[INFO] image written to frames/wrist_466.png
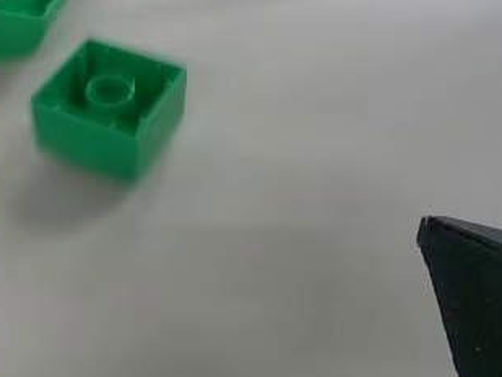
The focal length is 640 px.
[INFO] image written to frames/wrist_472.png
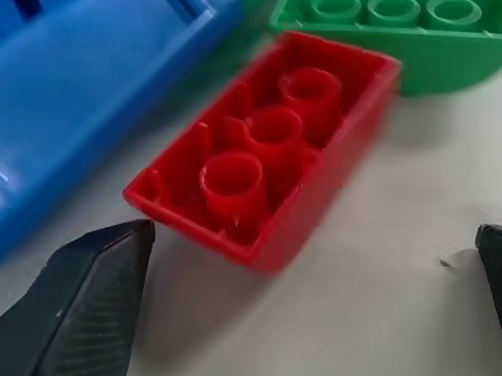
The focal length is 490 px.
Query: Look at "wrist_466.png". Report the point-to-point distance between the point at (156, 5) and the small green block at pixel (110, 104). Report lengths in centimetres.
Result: About 7 centimetres
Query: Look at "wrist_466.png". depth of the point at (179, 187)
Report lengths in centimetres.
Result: About 16 centimetres
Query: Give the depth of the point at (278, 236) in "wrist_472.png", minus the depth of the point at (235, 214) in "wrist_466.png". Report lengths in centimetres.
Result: -7 centimetres
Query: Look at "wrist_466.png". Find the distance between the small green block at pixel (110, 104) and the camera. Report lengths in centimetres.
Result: About 16 centimetres
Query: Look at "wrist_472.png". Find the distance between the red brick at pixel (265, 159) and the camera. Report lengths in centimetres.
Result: About 9 centimetres
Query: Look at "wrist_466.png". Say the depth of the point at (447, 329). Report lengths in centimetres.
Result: About 10 centimetres
